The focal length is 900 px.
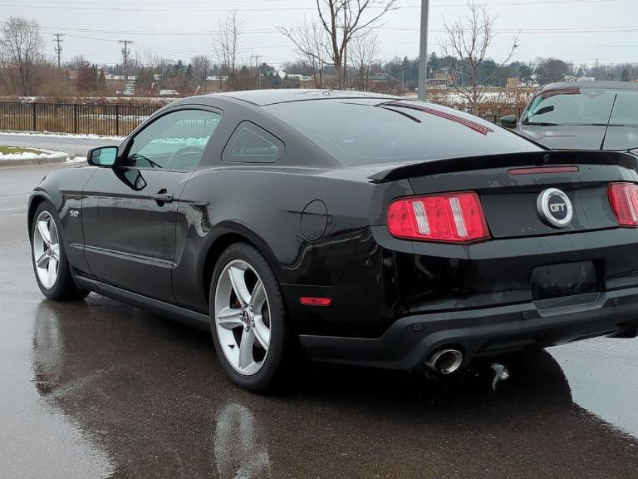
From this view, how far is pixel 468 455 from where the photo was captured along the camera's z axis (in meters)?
3.71

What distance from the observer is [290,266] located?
13.7 ft

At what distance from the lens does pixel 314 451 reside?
376 cm

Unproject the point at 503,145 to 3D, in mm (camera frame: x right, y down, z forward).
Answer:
(1014, -513, 4924)

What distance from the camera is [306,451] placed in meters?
3.76

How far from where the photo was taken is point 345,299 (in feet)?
13.0

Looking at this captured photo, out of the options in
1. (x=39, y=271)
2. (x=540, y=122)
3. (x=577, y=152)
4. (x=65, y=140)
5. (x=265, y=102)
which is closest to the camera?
(x=577, y=152)

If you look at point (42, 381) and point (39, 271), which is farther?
point (39, 271)

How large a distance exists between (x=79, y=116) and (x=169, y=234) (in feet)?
118

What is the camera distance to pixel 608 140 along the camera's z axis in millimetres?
10106

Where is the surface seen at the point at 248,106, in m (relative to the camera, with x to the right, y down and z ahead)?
(-0.38, -0.73, 4.96)

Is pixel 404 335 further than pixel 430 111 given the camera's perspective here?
No

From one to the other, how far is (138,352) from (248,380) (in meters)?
1.12

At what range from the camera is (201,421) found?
4.14 metres

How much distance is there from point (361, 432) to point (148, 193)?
82.7 inches

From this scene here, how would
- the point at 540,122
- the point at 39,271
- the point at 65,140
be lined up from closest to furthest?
the point at 39,271 < the point at 540,122 < the point at 65,140

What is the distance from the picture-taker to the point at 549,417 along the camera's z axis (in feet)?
13.6

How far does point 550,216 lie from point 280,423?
1.54m

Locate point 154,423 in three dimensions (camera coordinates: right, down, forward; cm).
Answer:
(-74, 83, 412)

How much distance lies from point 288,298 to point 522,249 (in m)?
1.09

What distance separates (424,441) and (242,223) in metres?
1.37

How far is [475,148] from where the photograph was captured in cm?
480
